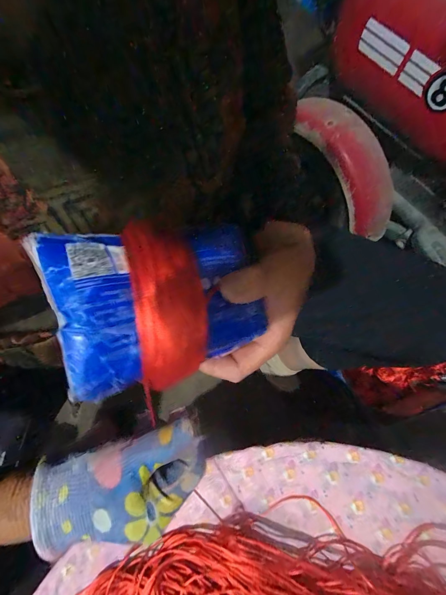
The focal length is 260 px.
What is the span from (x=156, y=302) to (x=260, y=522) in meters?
0.308

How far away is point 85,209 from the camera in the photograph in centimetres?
15.0

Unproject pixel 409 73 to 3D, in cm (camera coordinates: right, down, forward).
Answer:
(31.9, -38.2, 44.3)

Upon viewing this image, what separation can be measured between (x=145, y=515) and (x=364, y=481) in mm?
256

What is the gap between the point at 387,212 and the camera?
57.3cm

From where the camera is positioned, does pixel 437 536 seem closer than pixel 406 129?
Yes

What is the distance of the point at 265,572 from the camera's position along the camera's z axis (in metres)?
0.259

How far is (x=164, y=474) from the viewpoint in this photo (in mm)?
190

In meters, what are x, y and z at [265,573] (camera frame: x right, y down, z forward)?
(0.043, 0.275, 0.259)

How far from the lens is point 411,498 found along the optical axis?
11.39 inches

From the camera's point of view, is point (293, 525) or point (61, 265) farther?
point (293, 525)

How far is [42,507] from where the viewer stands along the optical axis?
166 mm

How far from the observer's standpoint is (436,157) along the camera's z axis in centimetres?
53.8

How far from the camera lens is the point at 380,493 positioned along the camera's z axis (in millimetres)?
292

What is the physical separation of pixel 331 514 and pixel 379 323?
1.846 feet

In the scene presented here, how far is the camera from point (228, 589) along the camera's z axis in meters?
0.260

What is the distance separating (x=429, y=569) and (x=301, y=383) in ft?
1.321

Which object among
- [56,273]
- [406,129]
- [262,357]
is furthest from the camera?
[406,129]

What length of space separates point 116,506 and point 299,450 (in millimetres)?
219

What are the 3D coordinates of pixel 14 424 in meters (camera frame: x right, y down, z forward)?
(-0.161, 0.098, 0.200)

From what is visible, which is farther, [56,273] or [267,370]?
[267,370]

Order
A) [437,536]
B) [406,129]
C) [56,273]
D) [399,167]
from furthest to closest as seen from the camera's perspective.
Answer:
1. [399,167]
2. [406,129]
3. [437,536]
4. [56,273]

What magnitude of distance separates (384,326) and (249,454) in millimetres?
588
